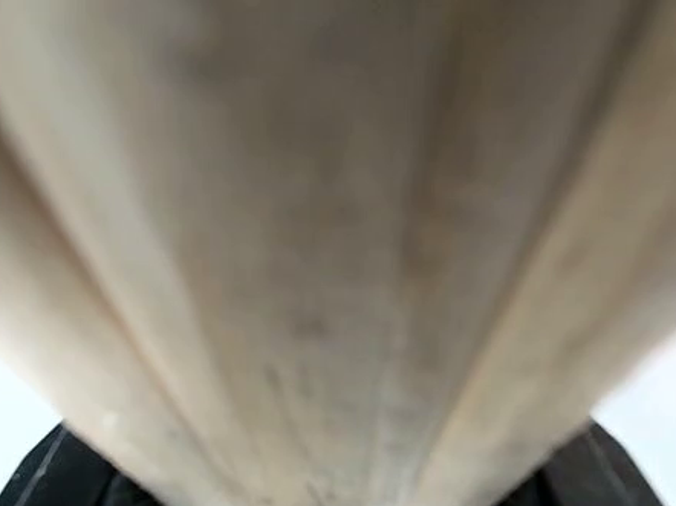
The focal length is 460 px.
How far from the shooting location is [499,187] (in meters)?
0.047

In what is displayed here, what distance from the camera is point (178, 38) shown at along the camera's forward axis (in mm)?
42

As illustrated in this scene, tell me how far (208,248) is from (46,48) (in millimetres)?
24

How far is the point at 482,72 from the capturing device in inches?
1.70

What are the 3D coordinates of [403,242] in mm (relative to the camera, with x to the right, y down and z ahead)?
(7, -1, 48)

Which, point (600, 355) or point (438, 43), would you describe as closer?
point (438, 43)

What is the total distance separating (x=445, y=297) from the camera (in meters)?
0.051

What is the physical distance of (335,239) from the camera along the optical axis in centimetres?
4.7

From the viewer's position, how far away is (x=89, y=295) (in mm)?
54

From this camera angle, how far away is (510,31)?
0.043m

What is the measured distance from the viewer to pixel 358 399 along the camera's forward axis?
0.179ft

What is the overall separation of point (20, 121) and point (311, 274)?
0.034 meters

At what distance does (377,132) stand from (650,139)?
2.8cm

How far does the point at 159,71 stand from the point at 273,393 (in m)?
0.037

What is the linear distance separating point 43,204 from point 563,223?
0.056m

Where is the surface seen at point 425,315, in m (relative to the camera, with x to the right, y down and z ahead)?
(0.010, 0.007, 0.051)

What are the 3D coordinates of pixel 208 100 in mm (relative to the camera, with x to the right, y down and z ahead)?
(-12, -14, 44)

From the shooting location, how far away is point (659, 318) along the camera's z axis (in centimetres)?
6.6

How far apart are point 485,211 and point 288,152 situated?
0.067 ft
